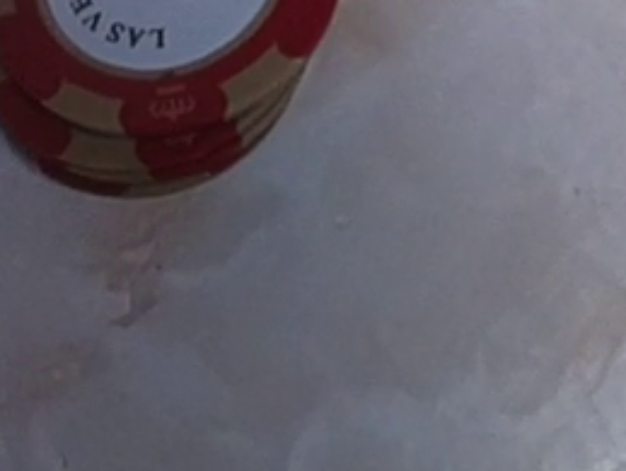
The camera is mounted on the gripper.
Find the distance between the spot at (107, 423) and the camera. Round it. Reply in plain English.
The depth at the spot at (107, 423) is 4in.

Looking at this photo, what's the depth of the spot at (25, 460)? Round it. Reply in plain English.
From the viewpoint of this photo, the spot at (25, 460) is 4in away.

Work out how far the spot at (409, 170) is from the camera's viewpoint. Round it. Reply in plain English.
From the viewpoint of this photo, the spot at (409, 170) is 4in away.

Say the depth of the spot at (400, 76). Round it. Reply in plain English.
By my estimate, the spot at (400, 76) is 4in from the camera.

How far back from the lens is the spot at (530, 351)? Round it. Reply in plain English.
From the viewpoint of this photo, the spot at (530, 351) is 4in away.

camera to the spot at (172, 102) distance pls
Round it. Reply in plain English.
In camera coordinates, the spot at (172, 102) has a depth of 3in.

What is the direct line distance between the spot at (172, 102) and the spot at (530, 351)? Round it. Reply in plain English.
distance from the spot at (172, 102) to the spot at (530, 351) is roughly 2in

